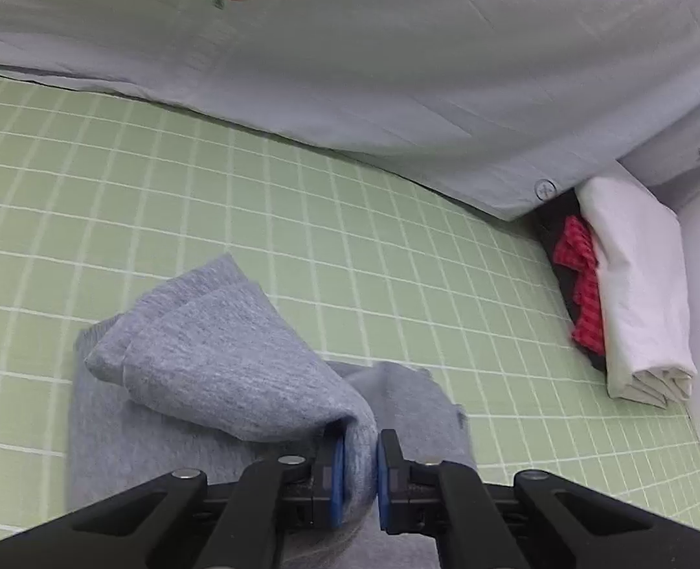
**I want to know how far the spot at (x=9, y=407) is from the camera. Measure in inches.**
8.9 in.

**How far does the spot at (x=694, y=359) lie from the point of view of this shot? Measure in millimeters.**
624 mm.

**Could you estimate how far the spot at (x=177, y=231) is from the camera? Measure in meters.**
0.371 m.

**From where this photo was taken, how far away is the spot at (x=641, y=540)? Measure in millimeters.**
59 mm.

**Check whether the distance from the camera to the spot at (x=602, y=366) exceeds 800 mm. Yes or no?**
No.

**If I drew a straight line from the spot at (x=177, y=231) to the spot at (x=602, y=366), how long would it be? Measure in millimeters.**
500 mm.

